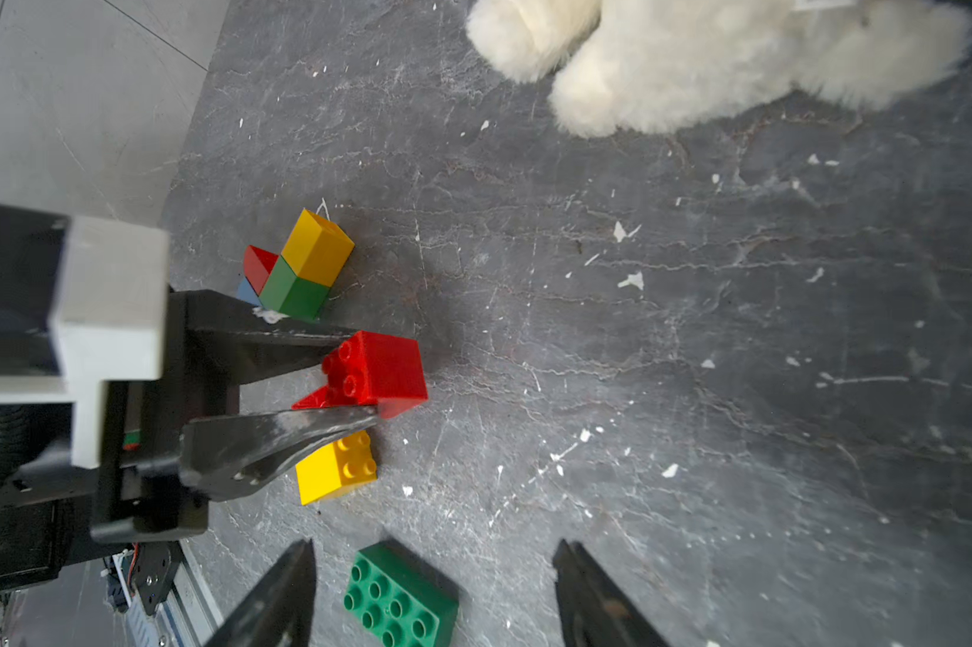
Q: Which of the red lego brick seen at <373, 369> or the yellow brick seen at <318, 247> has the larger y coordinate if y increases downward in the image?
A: the red lego brick
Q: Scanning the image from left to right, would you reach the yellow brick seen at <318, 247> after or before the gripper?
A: before
